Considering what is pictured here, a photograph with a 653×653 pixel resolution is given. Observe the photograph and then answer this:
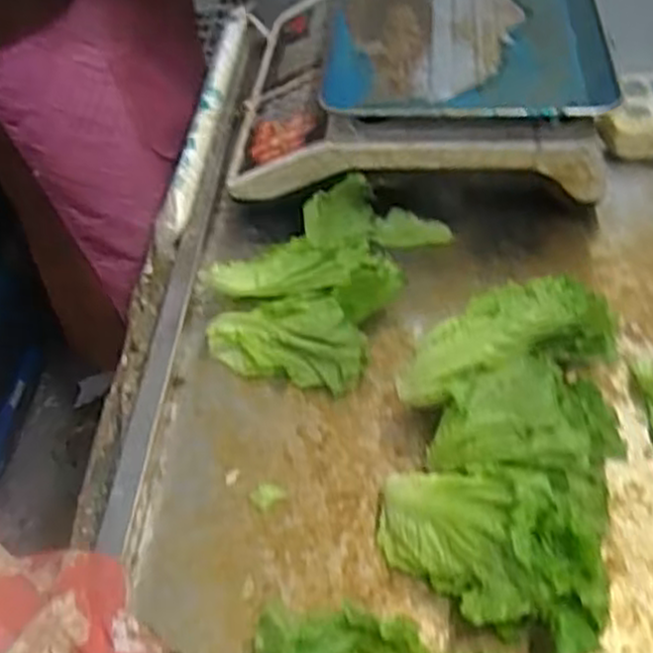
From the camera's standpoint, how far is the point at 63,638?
30.7 centimetres

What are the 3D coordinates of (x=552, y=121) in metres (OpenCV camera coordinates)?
(0.176, -0.159, 0.611)

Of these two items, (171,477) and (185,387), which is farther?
(185,387)

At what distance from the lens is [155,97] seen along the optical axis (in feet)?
3.386

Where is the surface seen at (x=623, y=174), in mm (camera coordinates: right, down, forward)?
(269, -137, 714)

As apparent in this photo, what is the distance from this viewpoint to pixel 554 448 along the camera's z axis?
0.464 m

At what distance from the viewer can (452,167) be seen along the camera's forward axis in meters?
0.652

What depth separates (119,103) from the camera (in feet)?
3.171

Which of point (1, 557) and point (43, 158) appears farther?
point (43, 158)

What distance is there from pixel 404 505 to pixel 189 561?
0.446 feet

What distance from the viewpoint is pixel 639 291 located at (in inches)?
24.25

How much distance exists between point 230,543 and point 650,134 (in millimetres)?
512

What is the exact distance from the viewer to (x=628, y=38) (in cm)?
119.5

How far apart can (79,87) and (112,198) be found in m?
0.150

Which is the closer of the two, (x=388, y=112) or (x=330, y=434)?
(x=330, y=434)

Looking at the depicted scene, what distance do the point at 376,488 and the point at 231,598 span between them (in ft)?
0.371

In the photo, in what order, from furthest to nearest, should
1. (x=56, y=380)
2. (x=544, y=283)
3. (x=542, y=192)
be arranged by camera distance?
1. (x=56, y=380)
2. (x=542, y=192)
3. (x=544, y=283)

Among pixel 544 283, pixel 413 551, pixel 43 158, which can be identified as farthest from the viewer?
pixel 43 158

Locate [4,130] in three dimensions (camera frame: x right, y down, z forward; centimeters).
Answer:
(-39.9, -24.3, 96.9)

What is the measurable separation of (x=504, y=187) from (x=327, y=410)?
0.251 meters

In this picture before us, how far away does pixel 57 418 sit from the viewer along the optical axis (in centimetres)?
152.2

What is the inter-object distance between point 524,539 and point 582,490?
0.078 meters

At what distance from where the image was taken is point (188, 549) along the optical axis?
1.631 feet
